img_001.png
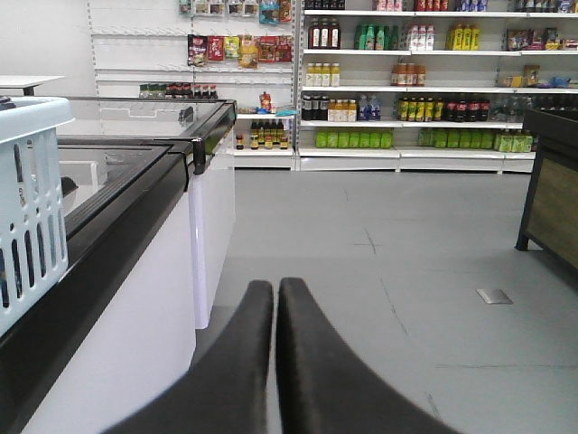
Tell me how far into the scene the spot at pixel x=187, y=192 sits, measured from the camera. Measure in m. 0.99 m
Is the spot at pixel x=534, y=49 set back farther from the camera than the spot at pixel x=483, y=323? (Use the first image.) yes
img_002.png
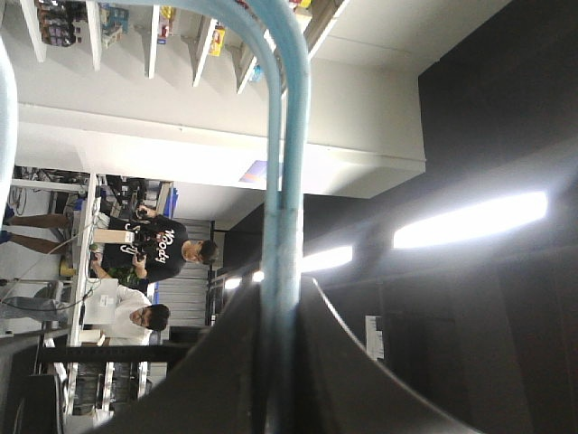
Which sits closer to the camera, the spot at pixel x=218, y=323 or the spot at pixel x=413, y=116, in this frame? the spot at pixel x=218, y=323
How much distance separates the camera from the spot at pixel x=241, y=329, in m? 0.09 m
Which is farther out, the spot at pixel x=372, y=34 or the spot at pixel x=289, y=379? the spot at pixel x=372, y=34
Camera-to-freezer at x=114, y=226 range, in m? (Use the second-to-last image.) 0.52 m
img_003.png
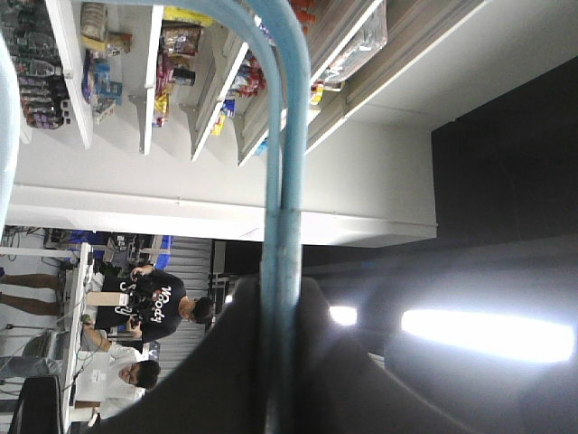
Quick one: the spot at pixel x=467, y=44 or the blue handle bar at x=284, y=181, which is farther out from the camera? the spot at pixel x=467, y=44
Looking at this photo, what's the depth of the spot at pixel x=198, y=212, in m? 2.72 m
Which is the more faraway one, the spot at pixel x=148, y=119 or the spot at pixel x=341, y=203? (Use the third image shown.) the spot at pixel x=341, y=203
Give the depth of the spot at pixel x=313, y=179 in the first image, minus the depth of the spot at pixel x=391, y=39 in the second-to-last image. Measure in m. 0.53 m
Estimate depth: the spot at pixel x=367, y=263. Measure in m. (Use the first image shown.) 2.28 m
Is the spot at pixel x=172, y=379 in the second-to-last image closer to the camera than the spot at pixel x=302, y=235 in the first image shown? yes
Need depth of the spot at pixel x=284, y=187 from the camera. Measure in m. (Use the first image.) 3.51 m
